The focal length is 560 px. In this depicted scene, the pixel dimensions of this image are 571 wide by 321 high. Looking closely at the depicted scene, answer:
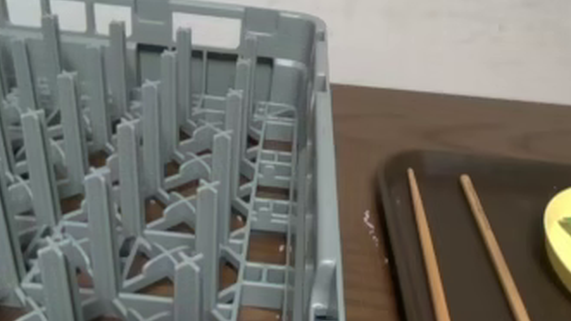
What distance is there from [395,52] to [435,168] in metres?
0.178

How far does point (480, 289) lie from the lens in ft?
1.152

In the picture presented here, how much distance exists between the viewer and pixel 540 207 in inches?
17.33

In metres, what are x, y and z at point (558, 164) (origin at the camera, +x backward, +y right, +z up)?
(-0.484, 0.235, -0.004)

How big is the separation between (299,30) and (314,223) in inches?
10.93

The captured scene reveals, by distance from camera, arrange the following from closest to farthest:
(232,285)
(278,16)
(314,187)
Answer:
(314,187) < (232,285) < (278,16)

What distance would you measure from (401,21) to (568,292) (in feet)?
1.072

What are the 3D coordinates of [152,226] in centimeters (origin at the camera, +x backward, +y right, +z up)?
(-35.4, -8.4, -4.2)

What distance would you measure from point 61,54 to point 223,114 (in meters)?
0.141

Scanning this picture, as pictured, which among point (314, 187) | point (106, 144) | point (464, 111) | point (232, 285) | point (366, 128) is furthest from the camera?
point (464, 111)

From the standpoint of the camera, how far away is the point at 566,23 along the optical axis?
584 millimetres

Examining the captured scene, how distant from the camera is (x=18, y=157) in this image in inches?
15.84

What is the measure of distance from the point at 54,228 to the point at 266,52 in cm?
24.1

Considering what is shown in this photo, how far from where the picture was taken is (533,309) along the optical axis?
341mm

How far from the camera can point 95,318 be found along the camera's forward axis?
0.977 ft

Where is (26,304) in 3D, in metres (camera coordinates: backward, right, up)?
(-0.291, -0.137, -0.076)

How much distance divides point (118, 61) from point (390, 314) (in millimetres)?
299

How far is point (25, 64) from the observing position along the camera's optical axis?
0.403 m

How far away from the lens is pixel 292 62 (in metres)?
0.497

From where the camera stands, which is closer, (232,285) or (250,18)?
(232,285)

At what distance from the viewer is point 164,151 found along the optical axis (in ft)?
1.375

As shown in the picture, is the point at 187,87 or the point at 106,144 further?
the point at 187,87

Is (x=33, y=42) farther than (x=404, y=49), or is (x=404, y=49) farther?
(x=404, y=49)
